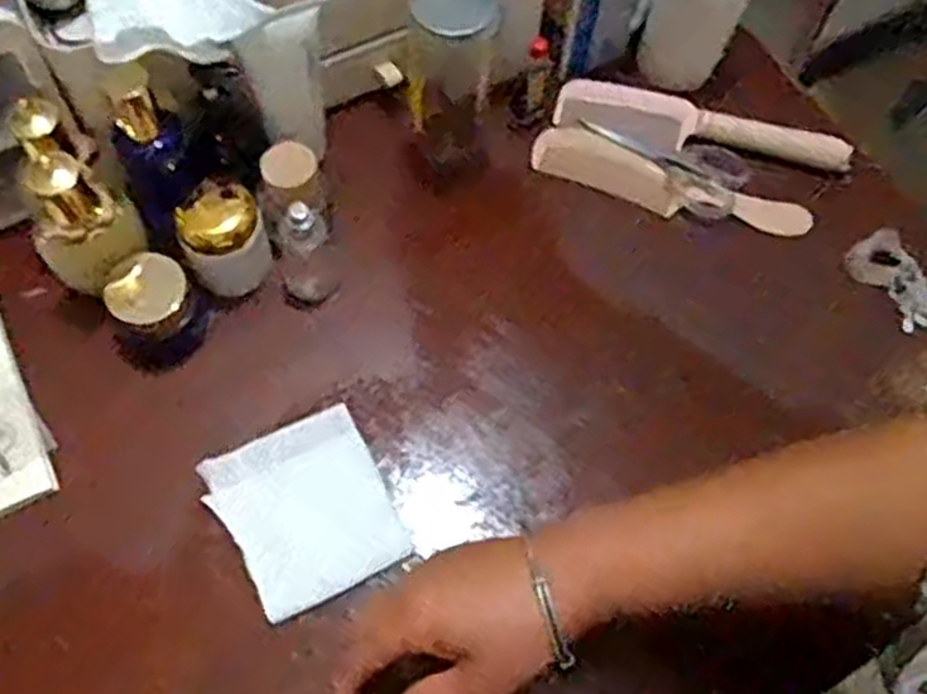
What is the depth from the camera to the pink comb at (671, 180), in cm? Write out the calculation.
Edge pixels: (537, 138), (806, 235)
Physical size parallel to the image plane ≈ 21.7 cm
Size in the image = √((806 − 537)² + (235 − 138)²) = 286 px
Focal length ≈ 930 px
Depth = focal length × physical size / size in the image = 930 × 21.7 / 286 = 70.6 cm
